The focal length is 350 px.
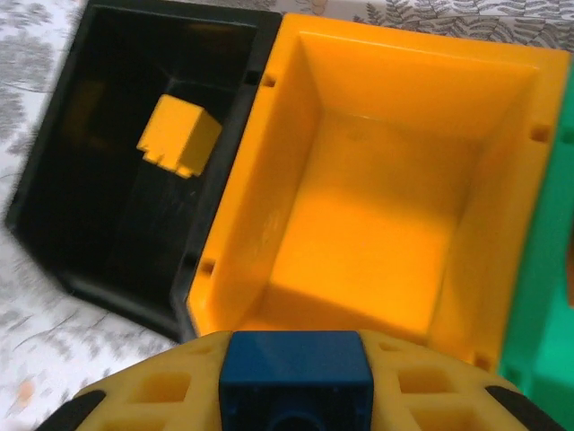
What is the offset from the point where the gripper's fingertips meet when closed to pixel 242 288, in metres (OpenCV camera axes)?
(-0.026, 0.003, 0.090)

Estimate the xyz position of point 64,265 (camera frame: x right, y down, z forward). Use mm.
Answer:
(-141, 31, 217)

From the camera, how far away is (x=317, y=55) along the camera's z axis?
16.9 centimetres

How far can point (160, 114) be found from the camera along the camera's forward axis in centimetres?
22.4

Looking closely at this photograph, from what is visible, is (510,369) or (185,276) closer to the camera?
(510,369)

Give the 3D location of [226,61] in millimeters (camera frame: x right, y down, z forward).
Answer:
(-38, -93, 211)

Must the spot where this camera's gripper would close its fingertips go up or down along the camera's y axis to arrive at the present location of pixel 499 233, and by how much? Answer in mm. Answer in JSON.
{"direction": "up", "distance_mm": 29}

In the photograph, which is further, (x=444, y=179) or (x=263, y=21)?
(x=444, y=179)

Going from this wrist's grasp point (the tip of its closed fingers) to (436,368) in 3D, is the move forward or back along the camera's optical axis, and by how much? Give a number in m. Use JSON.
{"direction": "back", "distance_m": 0.025}

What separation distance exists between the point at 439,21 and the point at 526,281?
18.1 cm

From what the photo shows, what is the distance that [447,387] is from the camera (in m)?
0.063

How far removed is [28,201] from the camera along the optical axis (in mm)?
188

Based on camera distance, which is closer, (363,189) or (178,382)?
(178,382)

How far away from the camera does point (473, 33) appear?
0.219 m

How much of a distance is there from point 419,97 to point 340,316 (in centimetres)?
13.0

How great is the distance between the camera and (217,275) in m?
0.152

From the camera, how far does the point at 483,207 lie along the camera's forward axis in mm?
159

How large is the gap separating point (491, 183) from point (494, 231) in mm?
34

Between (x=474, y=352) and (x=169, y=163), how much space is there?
19.1 cm

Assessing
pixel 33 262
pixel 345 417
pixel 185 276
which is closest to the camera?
pixel 345 417

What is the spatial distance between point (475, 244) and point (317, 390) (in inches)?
4.77

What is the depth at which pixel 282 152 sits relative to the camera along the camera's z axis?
7.11 inches

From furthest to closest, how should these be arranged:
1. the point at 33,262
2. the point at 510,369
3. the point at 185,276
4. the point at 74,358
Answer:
the point at 74,358 > the point at 33,262 > the point at 185,276 > the point at 510,369

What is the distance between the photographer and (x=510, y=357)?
4.77 inches

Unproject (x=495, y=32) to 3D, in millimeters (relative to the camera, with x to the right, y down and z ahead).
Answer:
(128, -114, 216)

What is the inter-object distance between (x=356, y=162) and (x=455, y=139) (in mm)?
59

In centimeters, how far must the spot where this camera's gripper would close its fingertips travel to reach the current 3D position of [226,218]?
7.5
